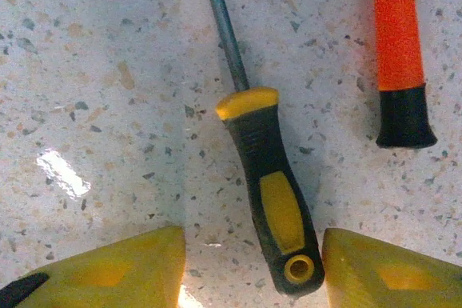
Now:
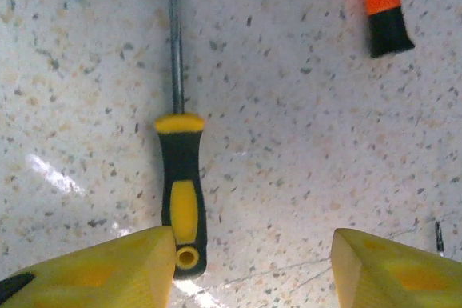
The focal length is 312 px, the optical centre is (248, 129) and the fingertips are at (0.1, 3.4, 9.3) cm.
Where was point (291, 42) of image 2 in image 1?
[290, 113]
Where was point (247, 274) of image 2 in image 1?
out of view
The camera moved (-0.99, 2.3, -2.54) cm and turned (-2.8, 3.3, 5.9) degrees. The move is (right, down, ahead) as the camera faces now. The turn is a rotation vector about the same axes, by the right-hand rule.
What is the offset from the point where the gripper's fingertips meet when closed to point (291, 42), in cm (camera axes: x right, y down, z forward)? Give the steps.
Same point in image 1: (290, 113)
Lens distortion: small
Corrected for the turn = (290, 113) rotated by (2.8, -3.3, -5.9) degrees = (269, 95)
Disparity in y = 95 − 42 = 53 px
Pixels from centre = 95 − 129 = -34 px
Depth = (focal length × move down − pixels from centre × move ahead) ÷ disparity = (312 × 2.3 − (-34) × (-2.54)) ÷ 53 = (717.6 − 86.36) ÷ 53 = 631.24 ÷ 53 = 11.9 cm
Right of the camera = (x − centre x) × depth ÷ focal length = (291 − 248) × 11.9 ÷ 312 = 1.6 cm
Down from the camera = (y − centre y) × depth ÷ focal length = (42 − 129) × 11.9 ÷ 312 = -3.3 cm
From the fingertips = (right, down, depth) − fingertips = (1.6, -3.3, 11.9) − (0.1, 3.4, 9.3) = (1.5, -6.7, 2.6) cm
Between the fingers? no
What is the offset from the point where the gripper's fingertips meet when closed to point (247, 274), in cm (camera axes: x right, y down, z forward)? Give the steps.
Same point in image 1: out of view, so can't triangulate
Depth by eye ≈ 13.3 cm
Right of the camera = (x − centre x) × depth ÷ focal length = (247 − 248) × 13.3 ÷ 312 = 0.0 cm
Down from the camera = (y − centre y) × depth ÷ focal length = (274 − 129) × 13.3 ÷ 312 = 6.2 cm
From the fingertips = (right, down, depth) − fingertips = (0.0, 6.2, 13.3) − (0.1, 3.4, 9.3) = (-0.1, 2.8, 4.0) cm
Between the fingers? no
